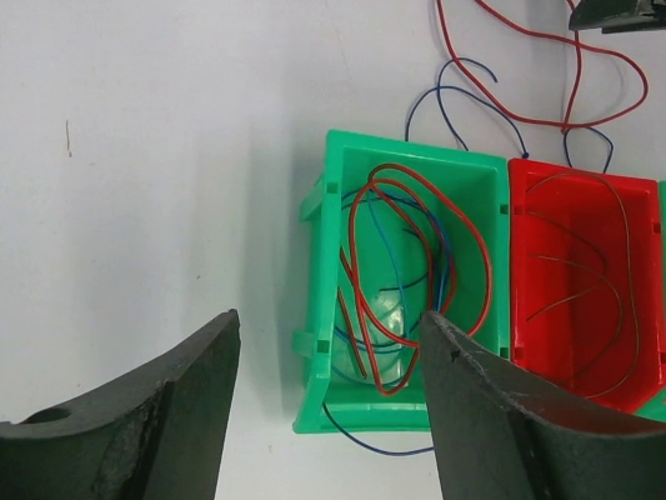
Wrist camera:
Question: pixel x=291, y=468 further than 0.1 m from cam
Answer: yes

Question: Need the farther of pixel x=451, y=486 and pixel x=96, y=164 from the camera.
Answer: pixel x=96, y=164

Question: what depth is pixel x=98, y=156 at
[m]
Answer: 0.322 m

Question: What distance is pixel x=323, y=264 from the camera at (m)?
Answer: 0.274 m

Question: For my depth test, please say which of pixel x=161, y=168 and pixel x=329, y=221 is the farther object.
Answer: pixel x=161, y=168

